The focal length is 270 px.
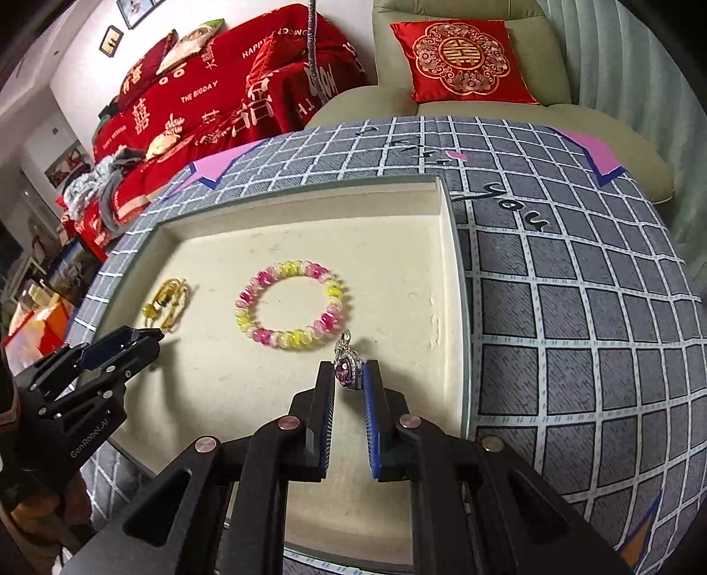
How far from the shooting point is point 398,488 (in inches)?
3.97

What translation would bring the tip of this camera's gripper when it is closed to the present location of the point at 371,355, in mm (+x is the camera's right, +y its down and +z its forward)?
(12, -9, 10)

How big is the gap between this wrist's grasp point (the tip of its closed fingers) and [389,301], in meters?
0.051

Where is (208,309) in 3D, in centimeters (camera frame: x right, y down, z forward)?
(-10.3, 0.5, 18.6)

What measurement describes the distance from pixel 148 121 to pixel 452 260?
2174 millimetres

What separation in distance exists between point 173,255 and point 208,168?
22.9 centimetres

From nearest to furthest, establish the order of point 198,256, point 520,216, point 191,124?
point 520,216 → point 198,256 → point 191,124

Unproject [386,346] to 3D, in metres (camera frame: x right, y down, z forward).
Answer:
(0.021, 0.023, 0.140)

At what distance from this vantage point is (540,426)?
9.7 centimetres

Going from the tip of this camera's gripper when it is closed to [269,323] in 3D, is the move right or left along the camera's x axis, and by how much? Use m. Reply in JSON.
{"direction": "left", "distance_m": 0.049}

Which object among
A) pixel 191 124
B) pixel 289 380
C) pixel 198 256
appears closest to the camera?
pixel 289 380

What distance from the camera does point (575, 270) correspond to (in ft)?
0.439

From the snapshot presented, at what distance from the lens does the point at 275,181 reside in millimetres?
271

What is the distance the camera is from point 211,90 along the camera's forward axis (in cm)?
104.0

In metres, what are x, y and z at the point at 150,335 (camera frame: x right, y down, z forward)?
(-0.144, 0.025, 0.163)

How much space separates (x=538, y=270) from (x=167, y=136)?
73.64 inches

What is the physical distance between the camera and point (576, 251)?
14.1 centimetres

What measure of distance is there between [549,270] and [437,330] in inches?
3.55

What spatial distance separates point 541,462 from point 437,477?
88 mm

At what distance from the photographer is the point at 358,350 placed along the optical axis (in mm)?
143

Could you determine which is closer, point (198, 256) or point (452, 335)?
point (452, 335)

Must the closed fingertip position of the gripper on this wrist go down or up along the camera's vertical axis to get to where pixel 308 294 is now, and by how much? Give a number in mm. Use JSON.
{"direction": "up", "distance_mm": 41}

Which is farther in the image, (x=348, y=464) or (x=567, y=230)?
(x=567, y=230)

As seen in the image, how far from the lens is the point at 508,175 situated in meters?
0.196

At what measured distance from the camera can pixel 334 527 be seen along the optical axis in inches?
3.74

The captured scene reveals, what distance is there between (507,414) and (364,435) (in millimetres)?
71
